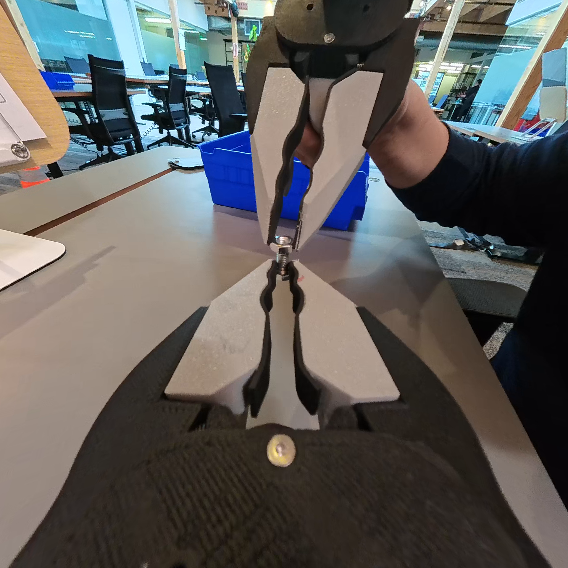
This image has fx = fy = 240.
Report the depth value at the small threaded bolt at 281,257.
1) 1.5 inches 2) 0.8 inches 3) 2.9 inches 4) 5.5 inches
4
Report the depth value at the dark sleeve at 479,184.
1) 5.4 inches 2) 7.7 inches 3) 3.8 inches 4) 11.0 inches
4
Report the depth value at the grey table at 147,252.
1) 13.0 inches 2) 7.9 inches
1
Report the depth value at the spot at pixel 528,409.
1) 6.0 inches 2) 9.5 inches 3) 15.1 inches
2
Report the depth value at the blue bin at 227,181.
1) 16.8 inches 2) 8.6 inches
1
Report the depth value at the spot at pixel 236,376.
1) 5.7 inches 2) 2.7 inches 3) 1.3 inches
2
